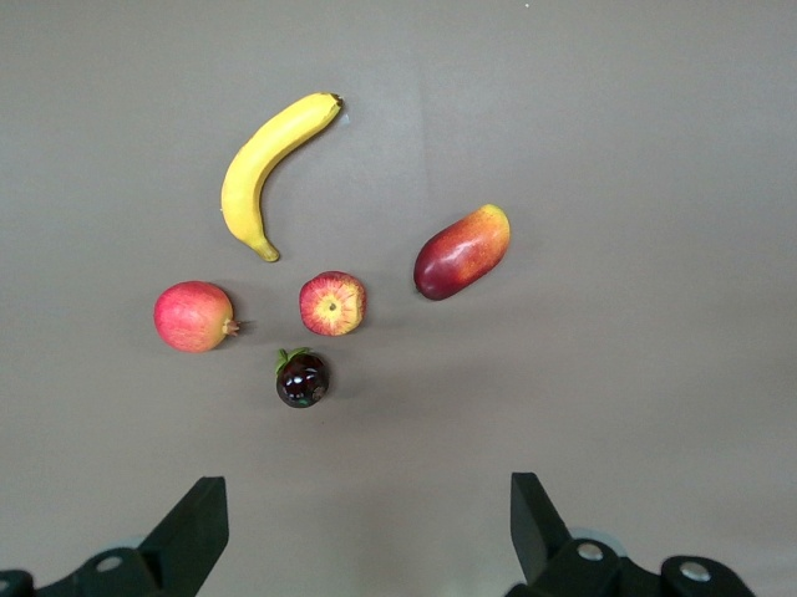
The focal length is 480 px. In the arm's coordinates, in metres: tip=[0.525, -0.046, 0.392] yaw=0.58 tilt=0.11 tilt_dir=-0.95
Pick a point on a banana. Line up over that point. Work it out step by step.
Banana: at (308, 115)
Going straight down, the gripper lands at: (391, 288)
Offset right in the picture ≈ -0.080 m
Offset up in the picture ≈ 0.184 m
Picture right, in the arm's axes = (cos(yaw), sin(yaw)) = (cos(0.58), sin(0.58)) = (0.836, 0.548)
Picture up, in the arm's axes = (-sin(yaw), cos(yaw)) = (-0.548, 0.836)
Move = offset right · picture right + offset up · picture up = -0.080 · (0.836, 0.548) + 0.184 · (-0.548, 0.836) = (-0.168, 0.110) m
Target = tip + move = (0.525, -0.046) + (-0.168, 0.110) = (0.357, 0.064) m
Distance to move = √((-0.168)² + 0.110²) = 0.201 m
Already lined up (within 0.02 m)? 0.201 ≥ 0.02, so no
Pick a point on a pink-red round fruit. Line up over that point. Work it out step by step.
Pink-red round fruit: at (192, 316)
Going straight down, the gripper lands at: (391, 288)
Offset right in the picture ≈ -0.203 m
Offset up in the picture ≈ -0.014 m
Picture right, in the arm's axes = (cos(yaw), sin(yaw)) = (cos(0.58), sin(0.58)) = (0.836, 0.548)
Picture up, in the arm's axes = (-sin(yaw), cos(yaw)) = (-0.548, 0.836)
Move = offset right · picture right + offset up · picture up = -0.203 · (0.836, 0.548) + (-0.014) · (-0.548, 0.836) = (-0.162, -0.123) m
Target = tip + move = (0.525, -0.046) + (-0.162, -0.123) = (0.363, -0.169) m
Distance to move = √((-0.162)² + (-0.123)²) = 0.203 m
Already lined up (within 0.02 m)? 0.203 ≥ 0.02, so no
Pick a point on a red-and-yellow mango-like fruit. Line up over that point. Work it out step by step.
Red-and-yellow mango-like fruit: at (463, 251)
Going straight down, the gripper lands at: (391, 288)
Offset right in the picture ≈ 0.075 m
Offset up in the picture ≈ 0.045 m
Picture right, in the arm's axes = (cos(yaw), sin(yaw)) = (cos(0.58), sin(0.58)) = (0.836, 0.548)
Picture up, in the arm's axes = (-sin(yaw), cos(yaw)) = (-0.548, 0.836)
Move = offset right · picture right + offset up · picture up = 0.075 · (0.836, 0.548) + 0.045 · (-0.548, 0.836) = (0.038, 0.079) m
Target = tip + move = (0.525, -0.046) + (0.038, 0.079) = (0.563, 0.033) m
Distance to move = √(0.038² + 0.079²) = 0.088 m
Already lined up (within 0.02 m)? 0.088 ≥ 0.02, so no
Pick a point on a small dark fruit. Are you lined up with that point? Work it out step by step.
Small dark fruit: at (303, 372)
Going straight down, the gripper lands at: (391, 288)
Offset right in the picture ≈ -0.098 m
Offset up in the picture ≈ -0.083 m
Picture right, in the arm's axes = (cos(yaw), sin(yaw)) = (cos(0.58), sin(0.58)) = (0.836, 0.548)
Picture up, in the arm's axes = (-sin(yaw), cos(yaw)) = (-0.548, 0.836)
Move = offset right · picture right + offset up · picture up = -0.098 · (0.836, 0.548) + (-0.083) · (-0.548, 0.836) = (-0.036, -0.123) m
Target = tip + move = (0.525, -0.046) + (-0.036, -0.123) = (0.489, -0.169) m
Distance to move = √((-0.036)² + (-0.123)²) = 0.128 m
Lined up (within 0.02 m)? 0.128 ≥ 0.02, so no
